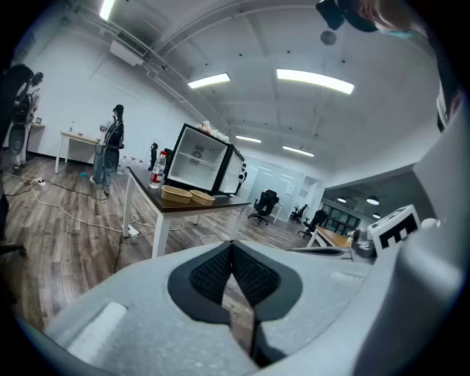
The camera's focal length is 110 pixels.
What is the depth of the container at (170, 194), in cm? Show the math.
Real size ≈ 15.9 cm
Opposite edges: (161, 191), (191, 197)
Size in pixels = √((191 - 161)² + (197 - 191)²) = 31 px
Distance = focal length · real size / size in pixels = 110 · 15.9 / 31 = 56.4 cm
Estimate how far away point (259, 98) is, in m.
3.132
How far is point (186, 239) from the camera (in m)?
1.366
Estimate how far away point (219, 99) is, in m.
3.773
